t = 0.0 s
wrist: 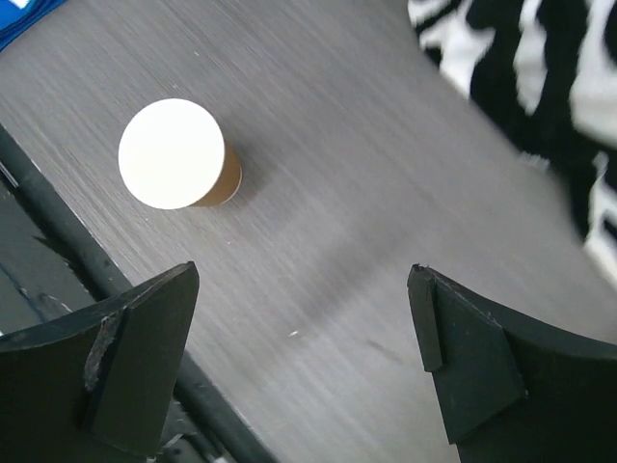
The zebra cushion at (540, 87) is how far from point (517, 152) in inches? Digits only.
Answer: 2.5
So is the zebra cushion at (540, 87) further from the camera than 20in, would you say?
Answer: no
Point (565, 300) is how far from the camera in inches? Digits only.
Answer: 13.4
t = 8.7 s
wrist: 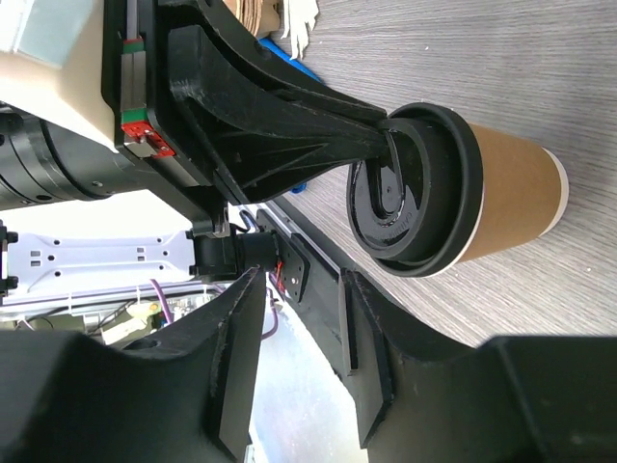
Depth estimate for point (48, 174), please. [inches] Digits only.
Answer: 5.7
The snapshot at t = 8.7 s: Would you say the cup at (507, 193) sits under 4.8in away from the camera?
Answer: no
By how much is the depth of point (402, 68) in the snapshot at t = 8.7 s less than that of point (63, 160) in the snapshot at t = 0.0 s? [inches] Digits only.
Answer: 3.2
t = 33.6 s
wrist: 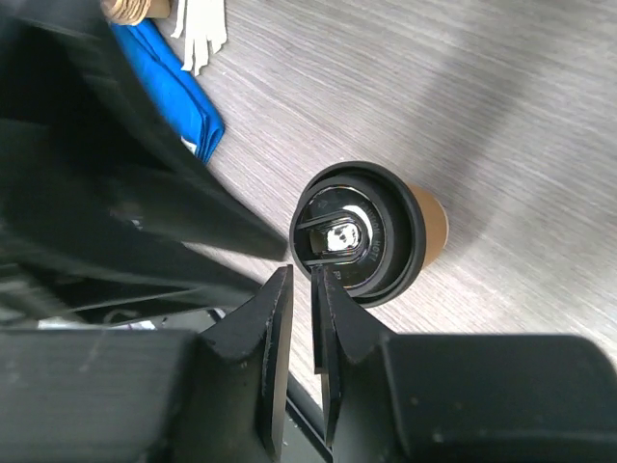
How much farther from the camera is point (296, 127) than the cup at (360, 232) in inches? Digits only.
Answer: 6.1
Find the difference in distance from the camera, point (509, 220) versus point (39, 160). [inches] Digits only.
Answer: 6.9
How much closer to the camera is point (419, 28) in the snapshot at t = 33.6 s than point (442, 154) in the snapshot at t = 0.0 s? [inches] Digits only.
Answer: 2.9
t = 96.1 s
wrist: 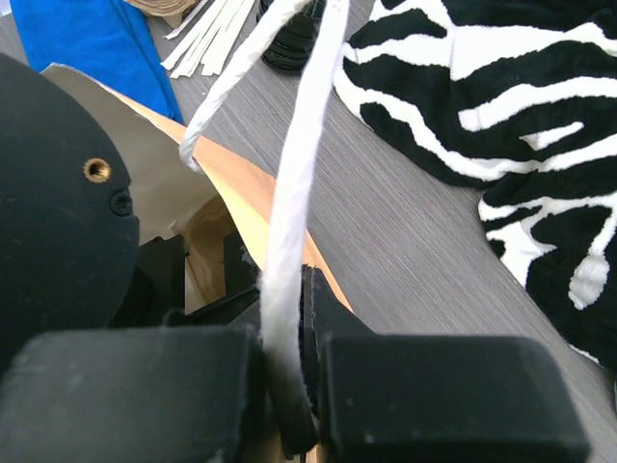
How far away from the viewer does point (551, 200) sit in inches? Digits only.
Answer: 14.2
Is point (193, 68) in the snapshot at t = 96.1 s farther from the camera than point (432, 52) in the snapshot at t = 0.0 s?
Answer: yes
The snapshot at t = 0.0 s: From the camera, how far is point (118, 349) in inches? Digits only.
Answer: 3.6
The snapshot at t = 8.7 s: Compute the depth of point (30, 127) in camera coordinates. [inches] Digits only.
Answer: 5.3
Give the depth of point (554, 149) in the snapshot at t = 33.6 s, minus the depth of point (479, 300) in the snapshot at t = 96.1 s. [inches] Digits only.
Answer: -6.8
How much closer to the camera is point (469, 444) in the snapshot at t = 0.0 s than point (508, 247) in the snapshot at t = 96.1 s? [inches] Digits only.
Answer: 12.4
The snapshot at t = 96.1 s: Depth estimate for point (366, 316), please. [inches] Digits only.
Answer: 16.0
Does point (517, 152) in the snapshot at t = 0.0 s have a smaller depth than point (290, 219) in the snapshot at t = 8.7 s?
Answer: yes
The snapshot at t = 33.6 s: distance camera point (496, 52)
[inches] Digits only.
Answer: 10.1
